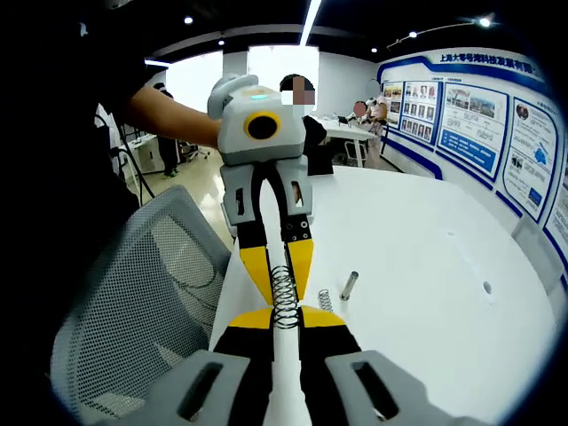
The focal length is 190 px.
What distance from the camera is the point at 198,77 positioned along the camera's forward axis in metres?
3.345

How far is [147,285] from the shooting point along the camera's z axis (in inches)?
7.66

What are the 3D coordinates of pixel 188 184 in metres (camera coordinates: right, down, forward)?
(-1.489, -0.535, 2.518)

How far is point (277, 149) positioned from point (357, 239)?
30.2 cm

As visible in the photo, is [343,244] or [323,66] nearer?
[343,244]

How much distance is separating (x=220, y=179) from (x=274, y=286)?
275.0 cm

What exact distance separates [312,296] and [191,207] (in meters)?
0.244

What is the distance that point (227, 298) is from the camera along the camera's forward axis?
10.42 inches

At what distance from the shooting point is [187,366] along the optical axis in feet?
0.142

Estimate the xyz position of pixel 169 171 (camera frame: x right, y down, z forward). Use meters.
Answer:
(-2.121, -0.859, 2.806)

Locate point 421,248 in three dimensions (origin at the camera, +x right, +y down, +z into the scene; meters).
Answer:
(0.316, 0.069, 0.357)

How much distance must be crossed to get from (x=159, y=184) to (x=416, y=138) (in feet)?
14.704

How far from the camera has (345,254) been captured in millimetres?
352

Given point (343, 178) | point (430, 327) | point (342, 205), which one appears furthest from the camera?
point (343, 178)

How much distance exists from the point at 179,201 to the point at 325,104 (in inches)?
184.70

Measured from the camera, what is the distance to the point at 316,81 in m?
3.556

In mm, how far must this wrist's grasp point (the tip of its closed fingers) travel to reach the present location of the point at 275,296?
15

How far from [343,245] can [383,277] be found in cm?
10.8

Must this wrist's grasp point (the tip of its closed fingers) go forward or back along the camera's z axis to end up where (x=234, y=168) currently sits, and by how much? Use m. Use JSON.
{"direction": "forward", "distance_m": 0.041}

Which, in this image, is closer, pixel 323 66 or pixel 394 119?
pixel 394 119

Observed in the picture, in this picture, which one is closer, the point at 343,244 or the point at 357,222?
the point at 343,244

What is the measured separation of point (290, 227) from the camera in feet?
0.504

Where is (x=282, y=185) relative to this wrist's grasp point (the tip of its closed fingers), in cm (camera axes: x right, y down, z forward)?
(-0.8, -9.1, 3.8)

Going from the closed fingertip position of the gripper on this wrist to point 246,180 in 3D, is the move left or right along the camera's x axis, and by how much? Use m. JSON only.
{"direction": "left", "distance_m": 0.041}

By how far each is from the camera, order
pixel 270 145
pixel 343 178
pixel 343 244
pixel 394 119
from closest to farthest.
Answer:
pixel 270 145, pixel 343 244, pixel 343 178, pixel 394 119

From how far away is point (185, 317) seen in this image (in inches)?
9.21

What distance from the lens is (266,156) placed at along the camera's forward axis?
0.164 m
